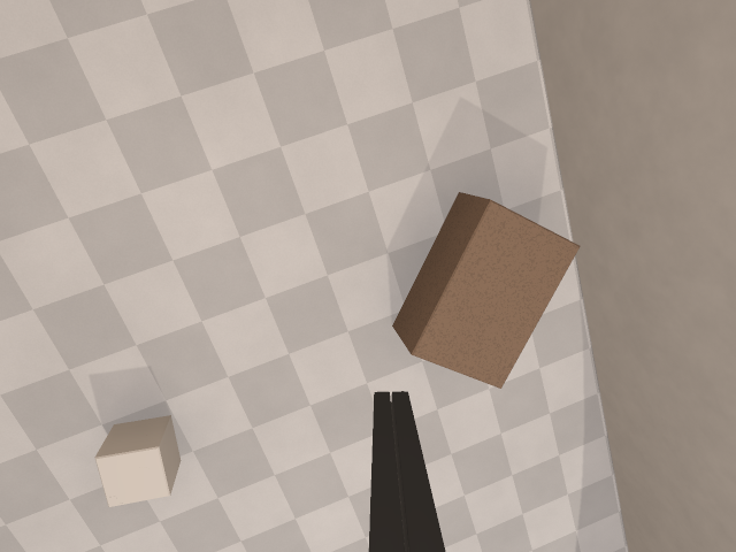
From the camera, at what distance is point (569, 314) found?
0.986 ft

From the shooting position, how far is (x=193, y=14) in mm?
217

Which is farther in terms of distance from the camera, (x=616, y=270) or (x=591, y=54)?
(x=616, y=270)

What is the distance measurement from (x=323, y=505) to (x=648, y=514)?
104.3cm

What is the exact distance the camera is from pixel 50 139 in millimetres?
219

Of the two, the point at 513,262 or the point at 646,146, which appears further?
the point at 646,146

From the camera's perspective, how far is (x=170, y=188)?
0.235m

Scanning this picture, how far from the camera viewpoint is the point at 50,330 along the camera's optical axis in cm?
24.2

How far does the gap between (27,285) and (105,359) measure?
0.174 feet

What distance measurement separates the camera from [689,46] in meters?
0.540

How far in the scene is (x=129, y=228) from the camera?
236mm

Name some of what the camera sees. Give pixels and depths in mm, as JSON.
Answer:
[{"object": "block", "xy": [138, 461], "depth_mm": 238}, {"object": "box", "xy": [482, 289], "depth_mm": 236}]

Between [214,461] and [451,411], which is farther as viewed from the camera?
[451,411]

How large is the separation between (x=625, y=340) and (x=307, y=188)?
32.70 inches

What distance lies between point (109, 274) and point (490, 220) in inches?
7.71

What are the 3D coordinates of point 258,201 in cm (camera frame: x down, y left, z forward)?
(-3.9, 5.8, 24.5)

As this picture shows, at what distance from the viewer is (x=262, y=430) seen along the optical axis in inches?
11.04

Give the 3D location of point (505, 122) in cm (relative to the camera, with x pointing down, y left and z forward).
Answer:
(-8.6, -7.7, 25.9)
